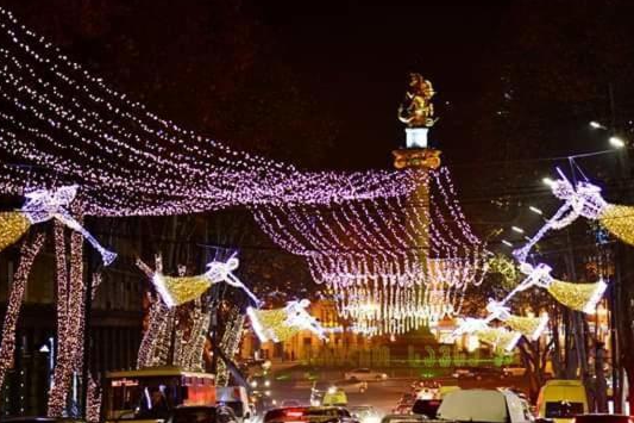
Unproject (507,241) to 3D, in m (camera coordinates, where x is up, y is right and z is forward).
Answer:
(-1.46, 9.32, 70.29)

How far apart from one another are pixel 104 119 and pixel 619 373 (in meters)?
25.7

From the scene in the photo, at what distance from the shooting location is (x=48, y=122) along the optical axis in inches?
1339

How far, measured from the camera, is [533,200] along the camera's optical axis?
6020cm

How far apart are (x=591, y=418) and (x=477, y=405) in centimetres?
286

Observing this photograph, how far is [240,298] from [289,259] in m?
5.08

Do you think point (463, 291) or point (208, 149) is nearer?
point (208, 149)

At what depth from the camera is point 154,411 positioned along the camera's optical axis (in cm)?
3837

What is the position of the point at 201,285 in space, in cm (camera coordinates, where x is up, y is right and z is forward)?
(-255, -399, 4969)

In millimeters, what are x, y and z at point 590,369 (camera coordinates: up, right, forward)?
(-7488, 12952, 67763)

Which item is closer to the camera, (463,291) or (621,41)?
(621,41)

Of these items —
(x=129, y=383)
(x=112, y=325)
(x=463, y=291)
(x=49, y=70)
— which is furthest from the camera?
(x=463, y=291)

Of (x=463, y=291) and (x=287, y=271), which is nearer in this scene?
(x=287, y=271)

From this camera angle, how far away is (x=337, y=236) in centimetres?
7404

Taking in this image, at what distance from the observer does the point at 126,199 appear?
148ft

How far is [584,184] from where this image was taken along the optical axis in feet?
145

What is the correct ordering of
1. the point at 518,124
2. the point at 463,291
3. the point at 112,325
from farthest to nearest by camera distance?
the point at 463,291, the point at 112,325, the point at 518,124

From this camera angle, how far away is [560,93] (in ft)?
134

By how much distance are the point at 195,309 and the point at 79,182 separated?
16.9 metres

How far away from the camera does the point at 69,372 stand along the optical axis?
42.8m

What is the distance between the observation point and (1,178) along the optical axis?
35139 mm

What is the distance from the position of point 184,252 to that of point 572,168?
568 inches

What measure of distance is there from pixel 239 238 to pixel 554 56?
74.3 feet
